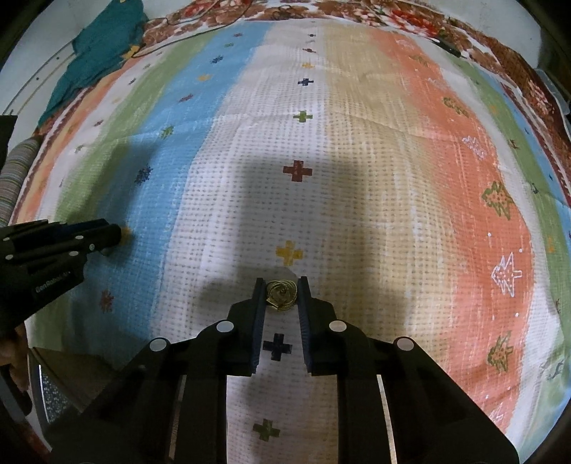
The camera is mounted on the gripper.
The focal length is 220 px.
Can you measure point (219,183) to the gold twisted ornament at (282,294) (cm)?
roughly 9.0 cm
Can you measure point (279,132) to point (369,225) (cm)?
roughly 10.2 cm
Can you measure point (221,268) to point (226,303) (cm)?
roughly 2.1 cm
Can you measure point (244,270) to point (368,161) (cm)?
roughly 11.6 cm
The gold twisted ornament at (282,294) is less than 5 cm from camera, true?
no
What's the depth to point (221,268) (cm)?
That's 13.1 cm.
